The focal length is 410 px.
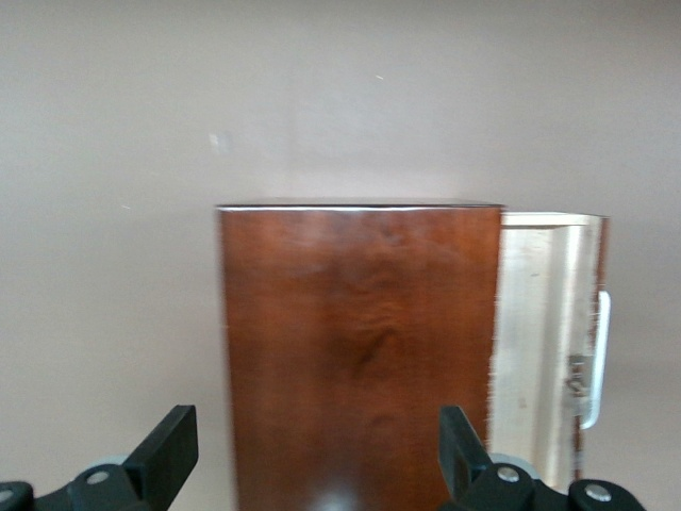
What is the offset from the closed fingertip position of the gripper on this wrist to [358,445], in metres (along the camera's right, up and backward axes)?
(0.025, -0.122, -0.245)

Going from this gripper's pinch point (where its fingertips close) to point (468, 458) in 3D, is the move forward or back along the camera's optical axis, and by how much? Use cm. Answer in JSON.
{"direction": "back", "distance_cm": 5.1}

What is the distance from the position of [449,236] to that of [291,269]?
0.481ft

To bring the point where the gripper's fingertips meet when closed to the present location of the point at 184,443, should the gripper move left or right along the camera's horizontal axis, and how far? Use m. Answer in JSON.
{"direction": "left", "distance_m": 0.045}

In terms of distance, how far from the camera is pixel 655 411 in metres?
0.61

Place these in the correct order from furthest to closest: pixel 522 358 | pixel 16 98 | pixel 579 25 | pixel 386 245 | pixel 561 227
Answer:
pixel 16 98 > pixel 579 25 > pixel 522 358 > pixel 561 227 > pixel 386 245

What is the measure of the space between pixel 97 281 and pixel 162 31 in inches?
14.25

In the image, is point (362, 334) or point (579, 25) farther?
point (579, 25)

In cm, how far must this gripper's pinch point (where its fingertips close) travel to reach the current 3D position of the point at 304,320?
22.4

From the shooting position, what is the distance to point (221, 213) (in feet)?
1.22

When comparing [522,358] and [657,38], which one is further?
[657,38]

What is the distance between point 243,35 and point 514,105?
37.2 cm

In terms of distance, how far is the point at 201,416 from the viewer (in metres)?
0.64

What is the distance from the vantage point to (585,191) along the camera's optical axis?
56.3cm

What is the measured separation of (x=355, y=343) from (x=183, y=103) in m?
0.41

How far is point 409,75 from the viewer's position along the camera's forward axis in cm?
54.4

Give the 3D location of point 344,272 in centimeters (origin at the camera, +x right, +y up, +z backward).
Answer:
(0.0, -1.1, -37.8)

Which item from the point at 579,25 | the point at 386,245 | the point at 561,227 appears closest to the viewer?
the point at 386,245

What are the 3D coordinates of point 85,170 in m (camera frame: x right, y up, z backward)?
(-0.364, 0.126, -0.576)

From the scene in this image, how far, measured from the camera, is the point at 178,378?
24.69 inches

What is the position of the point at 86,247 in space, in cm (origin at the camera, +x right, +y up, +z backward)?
(-37.4, 1.8, -59.6)

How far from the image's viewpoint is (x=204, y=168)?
57.2 centimetres

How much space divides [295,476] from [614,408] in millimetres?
498

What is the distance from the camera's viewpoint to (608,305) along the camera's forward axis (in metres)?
0.59

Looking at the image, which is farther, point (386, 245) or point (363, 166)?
point (363, 166)

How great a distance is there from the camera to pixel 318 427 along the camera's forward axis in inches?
16.00

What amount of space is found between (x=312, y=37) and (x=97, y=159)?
1.118ft
